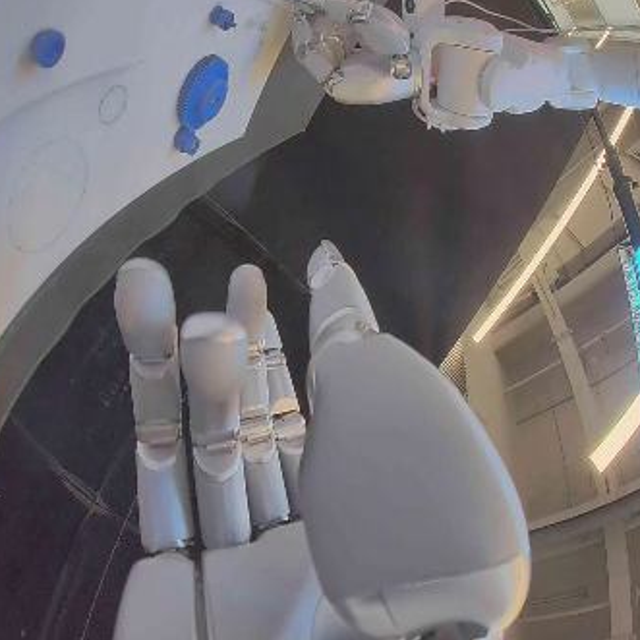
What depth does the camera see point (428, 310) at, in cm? Point (428, 310) sits about 127.6 centimetres away.
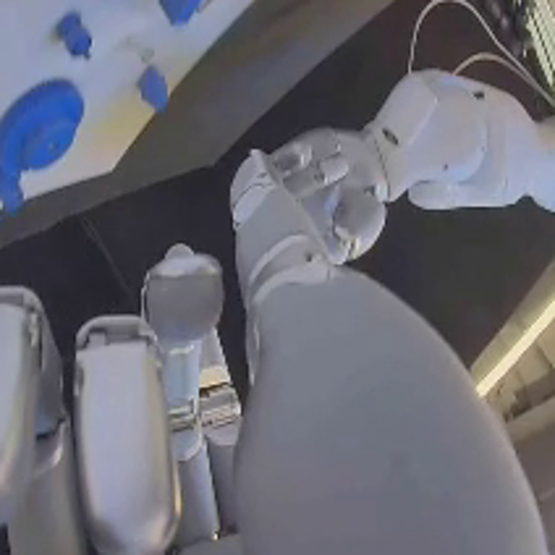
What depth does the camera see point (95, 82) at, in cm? Point (95, 82) sits about 21.4 centimetres away.
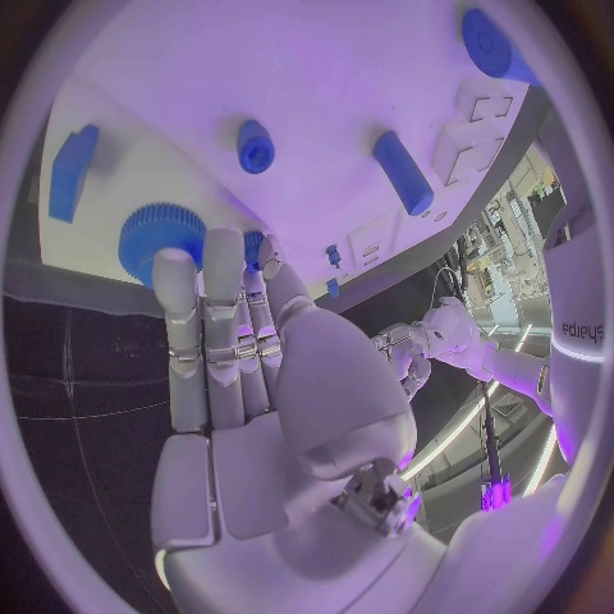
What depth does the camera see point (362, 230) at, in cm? Point (362, 230) sits about 16.6 centimetres away.
